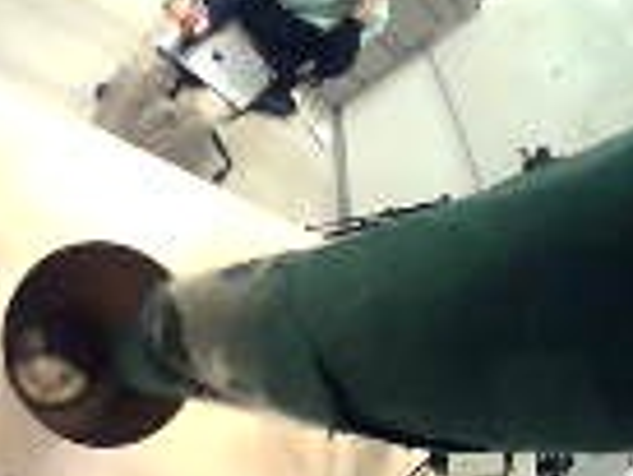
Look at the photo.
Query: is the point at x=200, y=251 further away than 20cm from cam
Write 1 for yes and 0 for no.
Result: 1
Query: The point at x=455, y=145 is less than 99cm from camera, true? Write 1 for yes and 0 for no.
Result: 0
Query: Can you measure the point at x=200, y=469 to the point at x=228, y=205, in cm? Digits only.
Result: 41.2
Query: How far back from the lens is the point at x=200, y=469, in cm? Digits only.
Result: 39.2
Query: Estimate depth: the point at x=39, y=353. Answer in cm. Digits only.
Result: 21.7
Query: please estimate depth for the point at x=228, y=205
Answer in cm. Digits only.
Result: 58.8
